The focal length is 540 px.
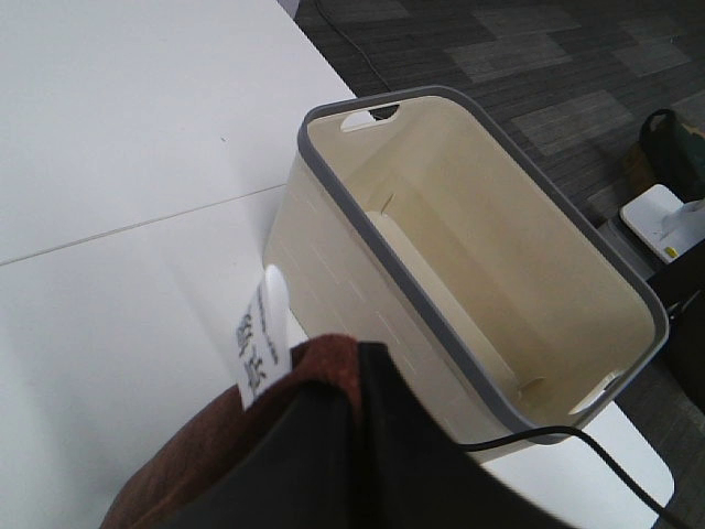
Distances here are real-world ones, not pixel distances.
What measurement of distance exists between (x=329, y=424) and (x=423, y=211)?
26.12 inches

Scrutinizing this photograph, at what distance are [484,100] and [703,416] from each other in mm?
1627

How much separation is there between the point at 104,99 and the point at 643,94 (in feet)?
11.795

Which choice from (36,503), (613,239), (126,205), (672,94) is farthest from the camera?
(672,94)

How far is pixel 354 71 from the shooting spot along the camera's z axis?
7.955 feet

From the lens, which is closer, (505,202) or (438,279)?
(505,202)

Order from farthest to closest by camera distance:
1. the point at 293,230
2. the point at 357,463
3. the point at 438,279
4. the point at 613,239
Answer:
the point at 613,239
the point at 438,279
the point at 293,230
the point at 357,463

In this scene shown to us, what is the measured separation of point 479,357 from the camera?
683 millimetres

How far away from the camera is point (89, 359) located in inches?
20.40

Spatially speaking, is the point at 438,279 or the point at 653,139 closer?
the point at 438,279

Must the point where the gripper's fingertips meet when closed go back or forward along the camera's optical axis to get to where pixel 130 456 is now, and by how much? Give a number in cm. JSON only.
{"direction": "forward", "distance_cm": 36.2}

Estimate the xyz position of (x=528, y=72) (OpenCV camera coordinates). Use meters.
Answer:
(0.992, -0.940, 3.057)

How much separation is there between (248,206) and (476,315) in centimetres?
32.9

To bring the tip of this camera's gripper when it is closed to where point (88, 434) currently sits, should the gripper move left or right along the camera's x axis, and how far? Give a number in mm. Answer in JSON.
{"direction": "left", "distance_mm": 229}

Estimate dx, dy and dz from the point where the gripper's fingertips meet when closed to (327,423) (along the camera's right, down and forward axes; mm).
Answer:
(-3, -3, -37)

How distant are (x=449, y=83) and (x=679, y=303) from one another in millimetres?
1618

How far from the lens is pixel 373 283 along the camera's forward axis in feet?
1.571

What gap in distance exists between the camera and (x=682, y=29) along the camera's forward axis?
462.5cm

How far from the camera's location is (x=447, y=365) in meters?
0.432

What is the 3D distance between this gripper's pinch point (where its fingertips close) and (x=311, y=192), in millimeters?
403

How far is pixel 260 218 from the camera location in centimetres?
69.9

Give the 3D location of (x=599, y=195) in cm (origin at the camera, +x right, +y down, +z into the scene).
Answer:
(116.4, -21.0, 255.8)

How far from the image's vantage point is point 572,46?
3.504 m

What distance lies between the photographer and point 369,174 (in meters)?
0.695

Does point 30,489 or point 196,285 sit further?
point 196,285

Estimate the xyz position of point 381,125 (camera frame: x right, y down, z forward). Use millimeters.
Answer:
(36, -133, 625)

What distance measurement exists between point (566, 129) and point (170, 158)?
2566 millimetres
